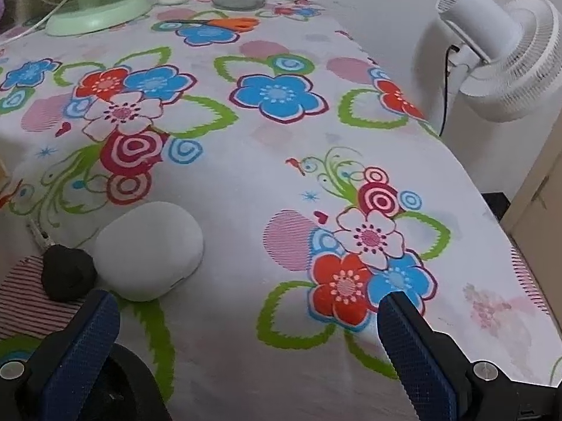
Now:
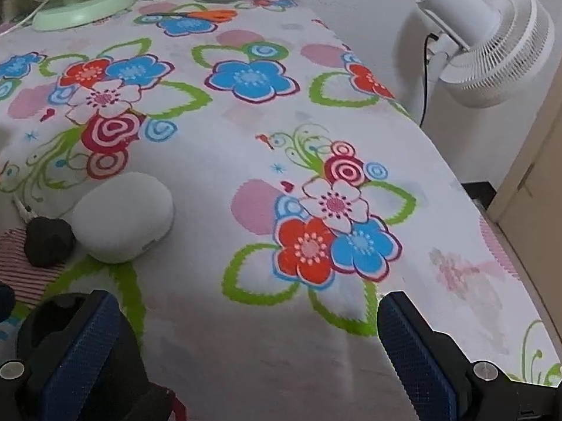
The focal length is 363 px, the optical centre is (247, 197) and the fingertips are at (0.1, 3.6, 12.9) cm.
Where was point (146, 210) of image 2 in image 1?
[172, 243]
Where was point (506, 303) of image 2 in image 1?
[535, 339]
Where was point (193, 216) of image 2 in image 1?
[222, 249]
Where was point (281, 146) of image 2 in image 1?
[312, 172]
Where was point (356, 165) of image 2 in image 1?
[390, 193]
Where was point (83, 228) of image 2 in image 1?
[105, 261]
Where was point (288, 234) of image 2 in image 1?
[323, 271]
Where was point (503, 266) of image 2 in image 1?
[533, 301]
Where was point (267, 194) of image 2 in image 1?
[301, 226]
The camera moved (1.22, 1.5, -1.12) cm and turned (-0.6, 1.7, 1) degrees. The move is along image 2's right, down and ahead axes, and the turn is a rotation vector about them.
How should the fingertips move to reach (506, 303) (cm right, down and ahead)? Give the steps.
Match in image 1: (535, 339)
Lens distortion: too large to triangulate
Depth by eye ~ 15.4 cm
Right of the camera ~ 14.1 cm
Down from the camera ~ 5.8 cm
From the fingertips = (right, down, depth) - fingertips = (14.1, 5.8, 15.4) - (0.1, 3.6, 12.9) = (14.0, 2.2, 2.5) cm
Would the fingertips close on that exact spot? no
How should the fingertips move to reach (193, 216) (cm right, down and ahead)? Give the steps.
Match in image 1: (222, 249)
Lens distortion: small
Corrected for the turn = (222, 249) rotated by (0.6, -1.7, -1) degrees = (212, 246)
Parallax in y = 246 - 216 = 30 px
Pixels from centre = 246 - 197 = 49 px
Depth = (focal length * move down - pixels from centre * move ahead) / parallax = (363 * 1.5 - 49 * (-1.12)) / 30 = (544.5 - (-54.88)) / 30 = 599.38 / 30 = 20.0 cm
Right of the camera = (x - centre x) * depth / focal length = (193 - 247) * 20.0 / 363 = -3.0 cm
Down from the camera = (y - centre y) * depth / focal length = (216 - 197) * 20.0 / 363 = 1.0 cm
From the fingertips = (right, down, depth) - fingertips = (-3.0, 1.0, 20.0) - (0.1, 3.6, 12.9) = (-3.1, -2.6, 7.1) cm
Would the fingertips close on that exact spot? no
